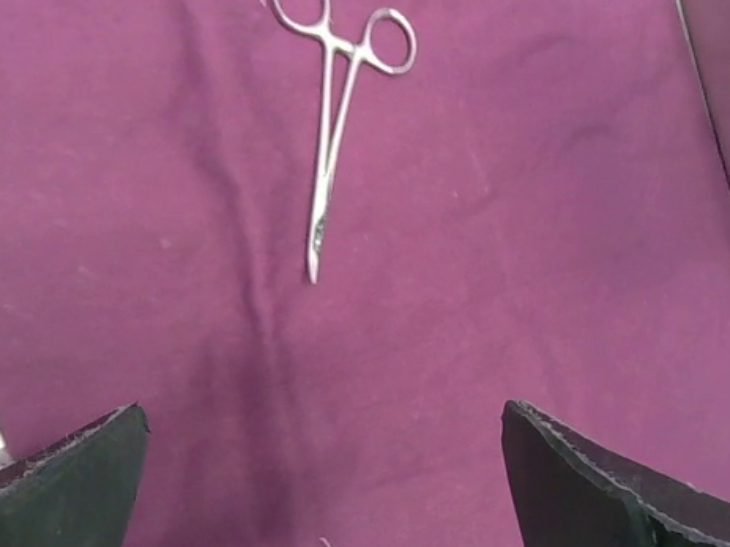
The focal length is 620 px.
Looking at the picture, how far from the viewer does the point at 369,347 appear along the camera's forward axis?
0.744ft

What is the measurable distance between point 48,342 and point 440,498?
0.483 ft

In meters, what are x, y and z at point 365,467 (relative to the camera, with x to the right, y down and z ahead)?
(0.000, 0.069, 0.216)

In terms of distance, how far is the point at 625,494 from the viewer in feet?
0.28

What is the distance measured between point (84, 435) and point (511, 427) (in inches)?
3.57

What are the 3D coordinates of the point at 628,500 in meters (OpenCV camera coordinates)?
(0.037, 0.032, 0.085)

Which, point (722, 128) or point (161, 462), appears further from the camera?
point (722, 128)

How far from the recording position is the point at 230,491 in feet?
0.63

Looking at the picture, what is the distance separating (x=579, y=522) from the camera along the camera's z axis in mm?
98

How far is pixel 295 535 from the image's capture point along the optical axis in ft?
0.65

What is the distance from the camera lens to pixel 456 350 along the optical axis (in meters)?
0.25

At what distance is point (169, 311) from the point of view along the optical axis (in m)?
0.19

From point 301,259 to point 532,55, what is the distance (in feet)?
0.54

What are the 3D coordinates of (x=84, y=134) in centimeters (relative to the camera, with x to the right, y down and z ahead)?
(-8.8, -4.3, 19.3)

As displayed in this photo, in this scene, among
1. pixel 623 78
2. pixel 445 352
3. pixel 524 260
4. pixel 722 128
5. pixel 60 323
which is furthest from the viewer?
pixel 722 128

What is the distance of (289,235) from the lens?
0.721 ft

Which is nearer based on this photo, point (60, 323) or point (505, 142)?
point (60, 323)

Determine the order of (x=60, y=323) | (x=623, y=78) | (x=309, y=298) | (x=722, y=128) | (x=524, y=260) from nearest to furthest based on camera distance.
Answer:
(x=60, y=323), (x=309, y=298), (x=524, y=260), (x=623, y=78), (x=722, y=128)

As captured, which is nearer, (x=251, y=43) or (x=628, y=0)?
(x=251, y=43)

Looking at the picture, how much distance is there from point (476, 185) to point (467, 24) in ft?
0.25

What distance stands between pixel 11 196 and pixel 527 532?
0.17 m

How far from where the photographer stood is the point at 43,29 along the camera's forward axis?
193mm

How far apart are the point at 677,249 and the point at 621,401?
0.10m
